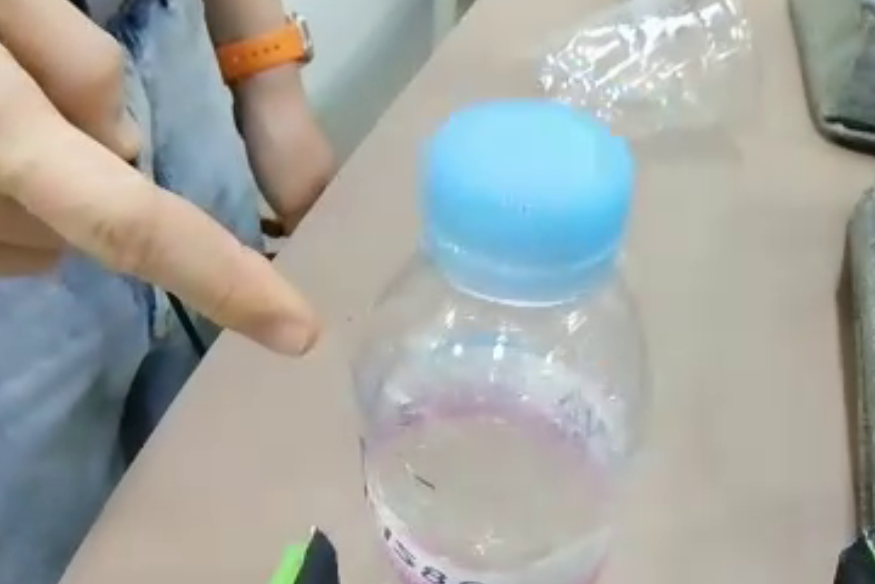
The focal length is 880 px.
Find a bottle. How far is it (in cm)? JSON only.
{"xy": [501, 356], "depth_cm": 13.6}
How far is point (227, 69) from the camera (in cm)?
49.6
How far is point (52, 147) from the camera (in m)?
0.170
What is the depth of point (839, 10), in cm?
47.8
